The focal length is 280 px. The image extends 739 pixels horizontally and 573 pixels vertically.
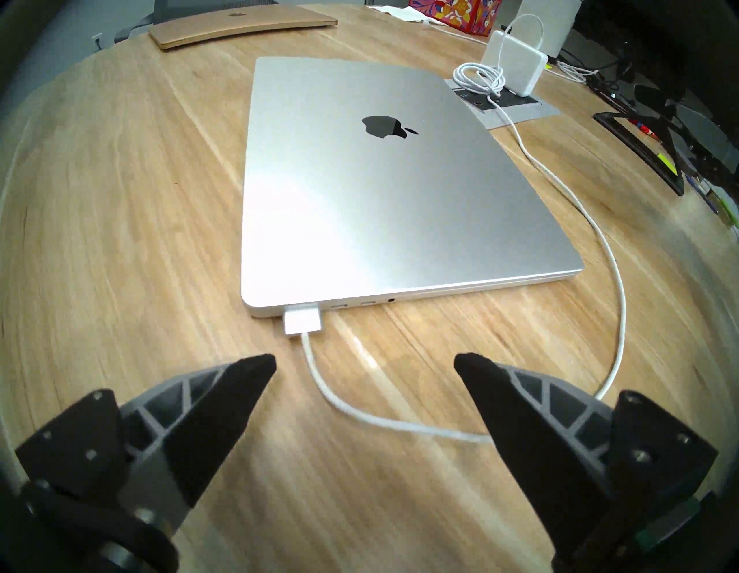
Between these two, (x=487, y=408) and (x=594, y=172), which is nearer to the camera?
(x=487, y=408)

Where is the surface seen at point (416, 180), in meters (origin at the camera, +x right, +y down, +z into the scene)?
(0.035, -0.074, 0.195)

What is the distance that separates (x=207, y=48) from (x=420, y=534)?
54.2 cm

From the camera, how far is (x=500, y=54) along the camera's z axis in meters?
0.37

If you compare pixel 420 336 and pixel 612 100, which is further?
pixel 612 100

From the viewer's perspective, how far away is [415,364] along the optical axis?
14.2 centimetres

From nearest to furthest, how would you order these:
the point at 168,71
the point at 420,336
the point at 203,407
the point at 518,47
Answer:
the point at 203,407 → the point at 420,336 → the point at 168,71 → the point at 518,47

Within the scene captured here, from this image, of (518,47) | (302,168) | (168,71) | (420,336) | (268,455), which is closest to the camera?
(268,455)

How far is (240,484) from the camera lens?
4.02 inches

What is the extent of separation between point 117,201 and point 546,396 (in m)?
0.25

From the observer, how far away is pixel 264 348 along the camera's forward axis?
0.438 ft

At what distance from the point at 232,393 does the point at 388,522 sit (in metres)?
0.09

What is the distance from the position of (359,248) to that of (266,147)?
0.11 meters

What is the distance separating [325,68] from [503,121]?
0.22 m

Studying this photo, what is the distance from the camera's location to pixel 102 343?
118 millimetres

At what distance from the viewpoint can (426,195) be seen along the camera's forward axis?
0.614 ft

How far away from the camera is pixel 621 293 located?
19.7 cm

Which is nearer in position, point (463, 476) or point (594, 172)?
point (463, 476)

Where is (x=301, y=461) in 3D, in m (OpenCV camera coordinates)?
(-0.028, 0.074, 0.111)

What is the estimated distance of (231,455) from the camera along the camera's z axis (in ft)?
0.35

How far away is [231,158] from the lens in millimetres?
200

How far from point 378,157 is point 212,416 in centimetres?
19.0

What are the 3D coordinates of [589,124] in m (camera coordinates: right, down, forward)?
(0.388, -0.281, 0.414)
